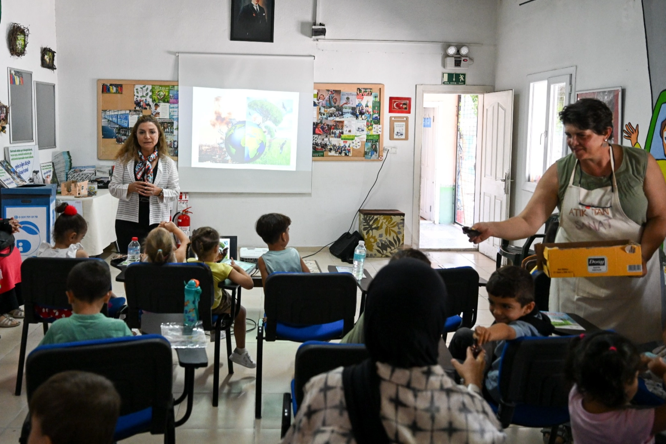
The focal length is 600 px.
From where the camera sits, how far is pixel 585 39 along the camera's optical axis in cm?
534

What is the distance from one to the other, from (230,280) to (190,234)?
4251 mm

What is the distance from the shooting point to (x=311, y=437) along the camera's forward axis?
3.94 feet

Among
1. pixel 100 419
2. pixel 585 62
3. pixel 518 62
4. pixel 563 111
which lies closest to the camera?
pixel 100 419

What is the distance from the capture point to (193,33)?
7.08 m

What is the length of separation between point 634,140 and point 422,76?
3309 mm

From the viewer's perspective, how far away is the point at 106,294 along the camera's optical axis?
240cm

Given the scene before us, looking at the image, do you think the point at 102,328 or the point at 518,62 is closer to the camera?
the point at 102,328

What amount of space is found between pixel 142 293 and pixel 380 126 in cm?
492

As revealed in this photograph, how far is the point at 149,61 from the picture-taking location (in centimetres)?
706

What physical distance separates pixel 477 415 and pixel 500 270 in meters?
1.27

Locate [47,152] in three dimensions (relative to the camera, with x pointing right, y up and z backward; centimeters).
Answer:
(-320, 78, -670)

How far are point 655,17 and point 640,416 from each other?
11.6ft

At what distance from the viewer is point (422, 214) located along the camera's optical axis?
35.0ft

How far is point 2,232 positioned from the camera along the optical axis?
3.75 meters

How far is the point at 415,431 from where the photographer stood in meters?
1.17

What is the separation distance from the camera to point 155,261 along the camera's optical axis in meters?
3.06

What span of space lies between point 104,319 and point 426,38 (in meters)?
6.09

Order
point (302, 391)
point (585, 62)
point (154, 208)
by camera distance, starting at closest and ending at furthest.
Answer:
1. point (302, 391)
2. point (154, 208)
3. point (585, 62)

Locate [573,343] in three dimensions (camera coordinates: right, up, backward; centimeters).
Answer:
(76, -39, -190)

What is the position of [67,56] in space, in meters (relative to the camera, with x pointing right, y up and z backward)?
(-3.10, 1.93, -6.98)

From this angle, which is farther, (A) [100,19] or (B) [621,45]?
(A) [100,19]

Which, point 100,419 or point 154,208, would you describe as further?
point 154,208
